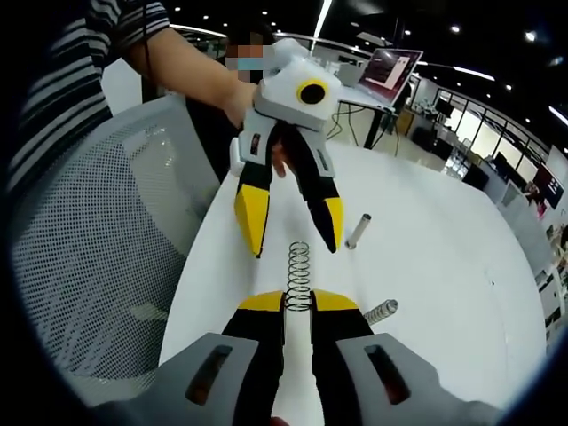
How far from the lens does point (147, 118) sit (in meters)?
0.163

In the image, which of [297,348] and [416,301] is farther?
[416,301]

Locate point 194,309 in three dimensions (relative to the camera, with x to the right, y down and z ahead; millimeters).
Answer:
(-100, 103, 155)

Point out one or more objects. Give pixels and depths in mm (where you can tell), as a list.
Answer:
- grey mesh chair (98,257)
- open laptop (390,71): 463 mm

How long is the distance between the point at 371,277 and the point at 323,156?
0.162 m

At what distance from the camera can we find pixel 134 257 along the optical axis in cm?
14.7

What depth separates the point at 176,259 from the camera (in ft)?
0.669

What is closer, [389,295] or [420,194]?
[389,295]

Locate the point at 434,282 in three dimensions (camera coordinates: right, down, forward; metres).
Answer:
(0.224, 0.115, 0.215)

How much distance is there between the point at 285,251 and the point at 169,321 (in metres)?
0.162

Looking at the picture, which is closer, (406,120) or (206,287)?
(206,287)

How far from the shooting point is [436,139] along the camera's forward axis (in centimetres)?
352.6

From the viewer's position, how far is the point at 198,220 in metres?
0.256

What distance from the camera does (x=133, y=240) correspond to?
150 millimetres

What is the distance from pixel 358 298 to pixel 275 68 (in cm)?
26.0

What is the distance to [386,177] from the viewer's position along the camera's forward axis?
1.426 feet

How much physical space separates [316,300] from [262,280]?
11.6 centimetres

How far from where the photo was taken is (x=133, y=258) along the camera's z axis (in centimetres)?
14.6
